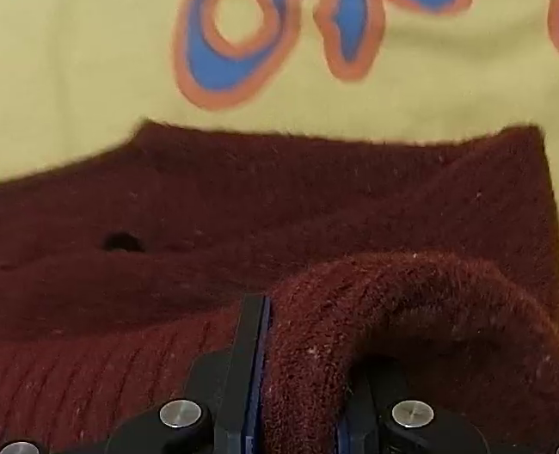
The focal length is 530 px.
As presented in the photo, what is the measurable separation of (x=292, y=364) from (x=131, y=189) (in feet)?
0.642

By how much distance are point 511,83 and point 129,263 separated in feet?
0.652

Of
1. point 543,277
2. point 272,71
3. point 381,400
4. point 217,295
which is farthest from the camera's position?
point 272,71

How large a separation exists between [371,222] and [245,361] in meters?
0.136

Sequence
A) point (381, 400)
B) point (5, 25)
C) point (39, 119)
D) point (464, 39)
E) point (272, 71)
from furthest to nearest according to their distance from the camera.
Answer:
point (5, 25)
point (39, 119)
point (272, 71)
point (464, 39)
point (381, 400)

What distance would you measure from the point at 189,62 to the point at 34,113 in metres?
0.113

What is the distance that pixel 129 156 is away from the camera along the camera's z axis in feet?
0.888

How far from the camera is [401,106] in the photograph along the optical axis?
0.250 m

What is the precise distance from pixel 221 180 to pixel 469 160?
0.370ft

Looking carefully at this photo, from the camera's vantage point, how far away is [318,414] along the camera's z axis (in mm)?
83

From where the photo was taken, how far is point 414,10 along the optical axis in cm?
26.1

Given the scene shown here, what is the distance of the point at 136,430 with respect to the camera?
0.076 meters

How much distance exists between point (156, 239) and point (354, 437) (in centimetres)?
18.6

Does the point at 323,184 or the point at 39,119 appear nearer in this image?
the point at 323,184

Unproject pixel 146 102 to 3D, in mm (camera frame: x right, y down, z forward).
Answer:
(-76, -69, 290)

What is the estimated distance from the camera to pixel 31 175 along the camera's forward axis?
29.0 cm

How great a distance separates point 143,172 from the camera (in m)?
0.264

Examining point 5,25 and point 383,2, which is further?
point 5,25

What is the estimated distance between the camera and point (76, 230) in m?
0.263

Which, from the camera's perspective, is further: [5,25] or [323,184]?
[5,25]

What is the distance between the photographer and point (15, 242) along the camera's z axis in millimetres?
273

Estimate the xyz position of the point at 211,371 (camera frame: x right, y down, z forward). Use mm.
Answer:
(-12, 26, 94)

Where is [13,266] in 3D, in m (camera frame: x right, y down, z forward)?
(-0.143, 0.024, 0.261)
